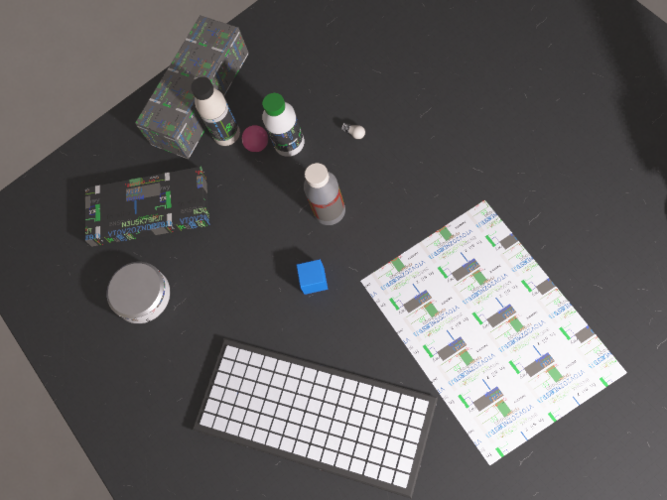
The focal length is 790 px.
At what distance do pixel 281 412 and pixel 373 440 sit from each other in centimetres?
12.7

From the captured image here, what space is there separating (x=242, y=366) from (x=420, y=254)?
290mm

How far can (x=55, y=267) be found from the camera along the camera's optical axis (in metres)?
1.182

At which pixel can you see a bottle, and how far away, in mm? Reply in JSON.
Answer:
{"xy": [214, 112], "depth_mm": 1129}

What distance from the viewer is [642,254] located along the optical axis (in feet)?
3.491

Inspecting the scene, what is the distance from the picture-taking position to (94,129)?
4.141ft

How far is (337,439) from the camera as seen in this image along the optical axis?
3.330 feet

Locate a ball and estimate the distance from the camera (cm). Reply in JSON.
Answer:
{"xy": [254, 138], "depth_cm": 117.0}

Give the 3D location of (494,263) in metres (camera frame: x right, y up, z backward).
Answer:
(0.220, -0.018, -1.088)

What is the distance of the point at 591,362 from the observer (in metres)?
1.023

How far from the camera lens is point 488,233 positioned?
110.5 centimetres

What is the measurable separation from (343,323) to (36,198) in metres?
0.534

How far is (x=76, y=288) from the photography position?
3.820 feet

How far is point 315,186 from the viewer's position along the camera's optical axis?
104.2 cm

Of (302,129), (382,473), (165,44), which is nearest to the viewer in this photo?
(382,473)

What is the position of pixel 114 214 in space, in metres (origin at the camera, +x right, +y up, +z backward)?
(-0.326, 0.053, -1.172)

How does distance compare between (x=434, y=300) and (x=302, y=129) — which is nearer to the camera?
(x=434, y=300)

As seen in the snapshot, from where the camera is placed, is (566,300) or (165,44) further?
(165,44)

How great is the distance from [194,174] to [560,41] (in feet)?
1.917
